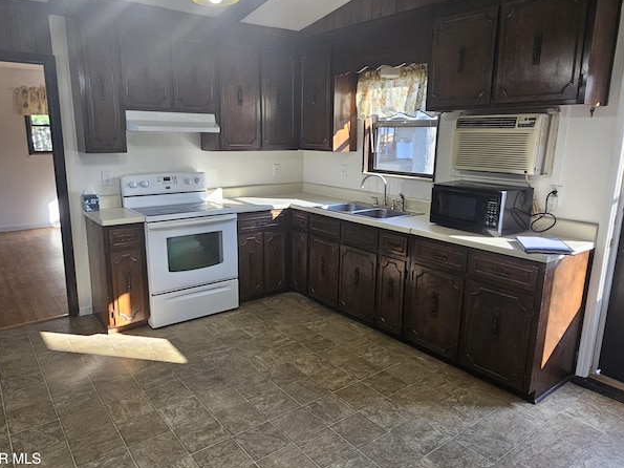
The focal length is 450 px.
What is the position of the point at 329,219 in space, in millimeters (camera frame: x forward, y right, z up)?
(3729, 147, 117)

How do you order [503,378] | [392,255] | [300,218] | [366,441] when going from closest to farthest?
[366,441] < [503,378] < [392,255] < [300,218]

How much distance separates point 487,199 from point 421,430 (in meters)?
1.38

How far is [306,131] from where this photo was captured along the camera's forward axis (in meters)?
4.28

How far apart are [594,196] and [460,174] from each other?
0.89m

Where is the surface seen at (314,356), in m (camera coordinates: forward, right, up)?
(3.12, 0.02, -0.84)

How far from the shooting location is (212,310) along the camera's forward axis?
3789 mm

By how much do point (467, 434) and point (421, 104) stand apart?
234 cm

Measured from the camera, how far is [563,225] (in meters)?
2.80

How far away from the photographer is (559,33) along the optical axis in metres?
2.41

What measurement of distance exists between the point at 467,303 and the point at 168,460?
6.14 ft

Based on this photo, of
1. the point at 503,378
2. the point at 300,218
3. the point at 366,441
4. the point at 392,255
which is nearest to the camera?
the point at 366,441

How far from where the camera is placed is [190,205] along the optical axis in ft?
12.9

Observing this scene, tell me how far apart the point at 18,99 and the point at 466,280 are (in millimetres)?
6597

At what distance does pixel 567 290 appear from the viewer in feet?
8.50

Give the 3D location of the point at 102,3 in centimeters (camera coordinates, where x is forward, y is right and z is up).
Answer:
(322, -149, 164)

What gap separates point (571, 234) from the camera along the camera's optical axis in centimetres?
277

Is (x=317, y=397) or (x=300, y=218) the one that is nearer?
(x=317, y=397)

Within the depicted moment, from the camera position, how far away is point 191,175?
4025 millimetres

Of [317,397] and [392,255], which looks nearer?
[317,397]

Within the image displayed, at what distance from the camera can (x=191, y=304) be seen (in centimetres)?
366

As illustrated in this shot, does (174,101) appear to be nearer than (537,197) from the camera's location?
No

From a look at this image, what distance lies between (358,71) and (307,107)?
22.9 inches
